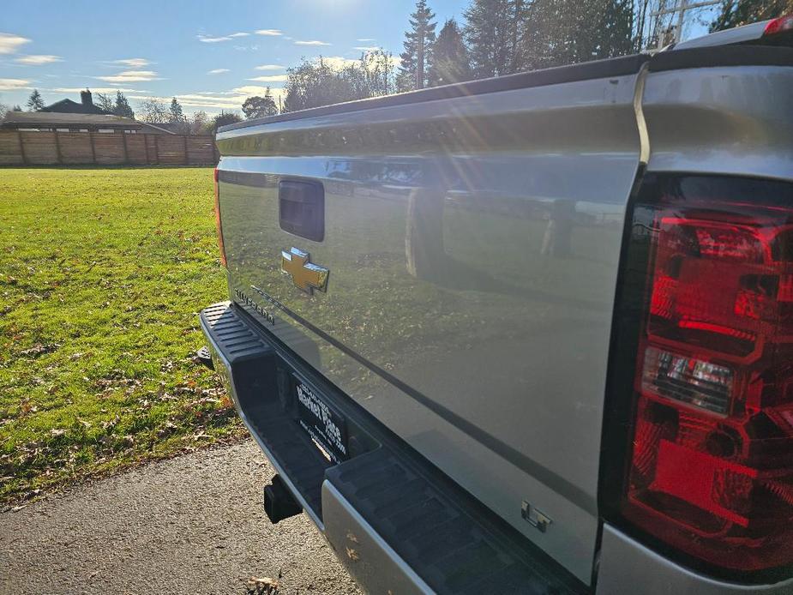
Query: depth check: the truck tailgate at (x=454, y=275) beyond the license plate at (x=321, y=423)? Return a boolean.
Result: false
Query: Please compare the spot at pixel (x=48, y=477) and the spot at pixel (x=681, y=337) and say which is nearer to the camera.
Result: spot at pixel (x=681, y=337)
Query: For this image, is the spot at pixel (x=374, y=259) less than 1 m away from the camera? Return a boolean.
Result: false
